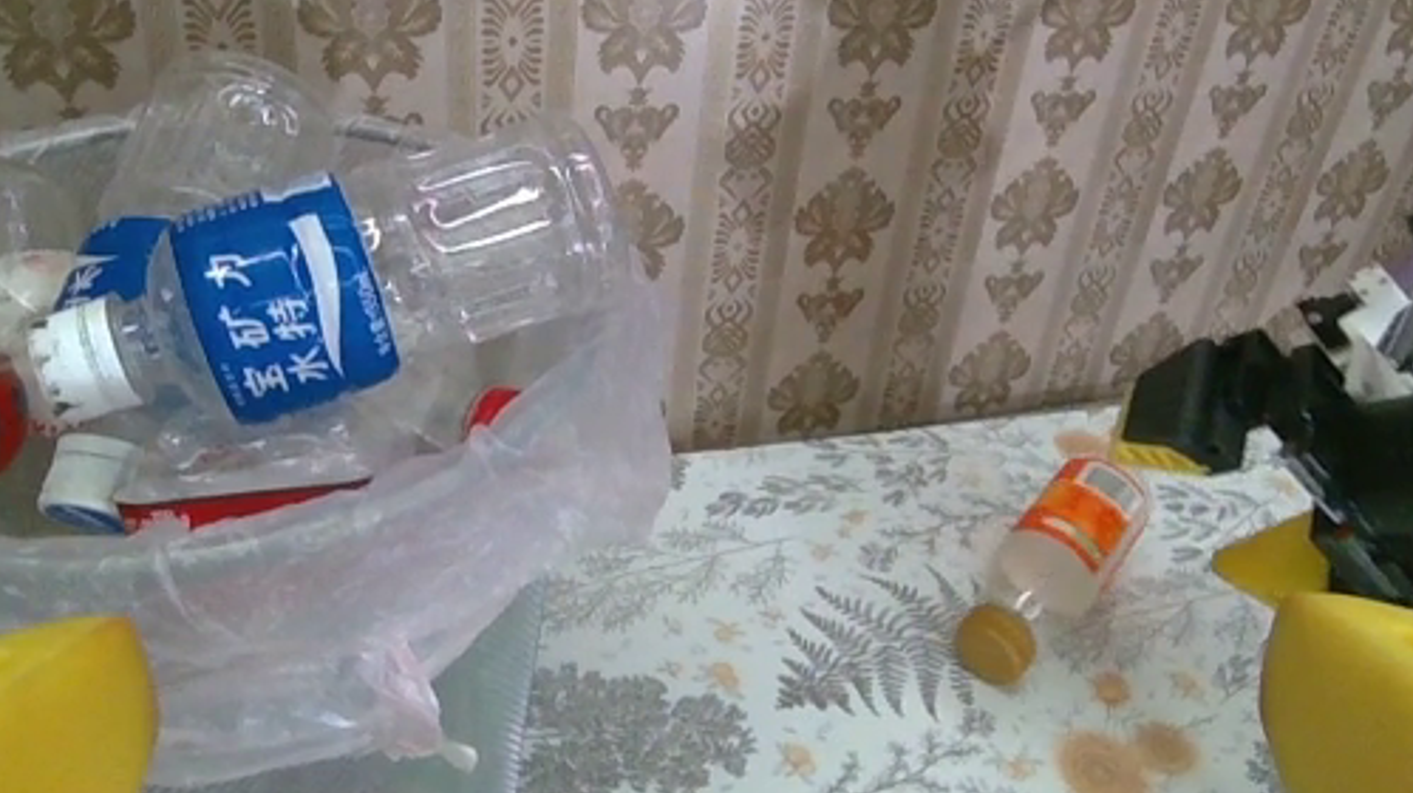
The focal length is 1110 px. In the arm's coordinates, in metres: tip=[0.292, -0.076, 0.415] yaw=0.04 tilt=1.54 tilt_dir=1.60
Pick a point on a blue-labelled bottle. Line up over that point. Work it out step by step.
Blue-labelled bottle: at (301, 298)
Where the gripper would land: below the image
Gap right in the image ≈ -0.095 m
Gap up in the image ≈ 0.183 m
Image right, in the arm's axes = (cos(yaw), sin(yaw)) = (cos(0.04), sin(0.04)) = (0.999, 0.040)
Image up, in the arm's axes = (-sin(yaw), cos(yaw)) = (-0.040, 0.999)
Move = gap right × image right + gap up × image up = -0.095 × (0.999, 0.040) + 0.183 × (-0.040, 0.999) = (-0.102, 0.179) m
New position = tip + move = (0.292, -0.076) + (-0.102, 0.179) = (0.190, 0.103) m
Length of the move = √((-0.102)² + 0.179²) = 0.206 m
Lined up before the move (within 0.02 m)? 0.206 ≥ 0.02, so no
